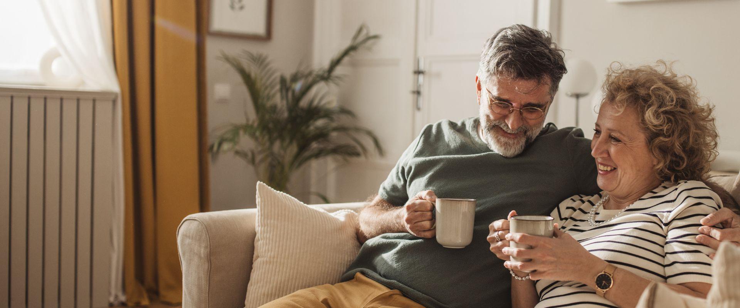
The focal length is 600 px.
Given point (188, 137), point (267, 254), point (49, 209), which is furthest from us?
point (188, 137)

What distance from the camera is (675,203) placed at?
4.17ft

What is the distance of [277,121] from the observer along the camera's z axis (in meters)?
3.48

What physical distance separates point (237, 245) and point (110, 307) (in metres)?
1.59

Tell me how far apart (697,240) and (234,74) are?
2.86 m

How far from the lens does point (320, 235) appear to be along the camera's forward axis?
1.69 meters

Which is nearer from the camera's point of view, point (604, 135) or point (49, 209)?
point (604, 135)

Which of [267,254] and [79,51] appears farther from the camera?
[79,51]

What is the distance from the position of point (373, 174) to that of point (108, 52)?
1686 millimetres

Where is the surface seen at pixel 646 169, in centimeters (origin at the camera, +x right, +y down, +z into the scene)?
(63, 4, 136)

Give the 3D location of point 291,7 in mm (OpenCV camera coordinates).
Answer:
(-501, -942, 3857)

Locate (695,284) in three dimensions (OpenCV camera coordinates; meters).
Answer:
(0.61, 0.25, 1.13)

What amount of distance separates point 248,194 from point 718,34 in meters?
2.62

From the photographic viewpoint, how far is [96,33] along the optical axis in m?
2.79

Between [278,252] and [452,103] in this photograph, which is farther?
[452,103]

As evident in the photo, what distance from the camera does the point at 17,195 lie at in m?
2.52

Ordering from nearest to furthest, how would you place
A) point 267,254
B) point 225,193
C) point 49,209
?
point 267,254, point 49,209, point 225,193

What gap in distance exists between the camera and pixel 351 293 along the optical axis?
156 centimetres

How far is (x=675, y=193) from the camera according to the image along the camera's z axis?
1286 millimetres

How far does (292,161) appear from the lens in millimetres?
3533

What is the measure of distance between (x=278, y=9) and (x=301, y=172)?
1073 millimetres

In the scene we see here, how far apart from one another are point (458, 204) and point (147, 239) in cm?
213

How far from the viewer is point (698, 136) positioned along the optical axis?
4.42 ft
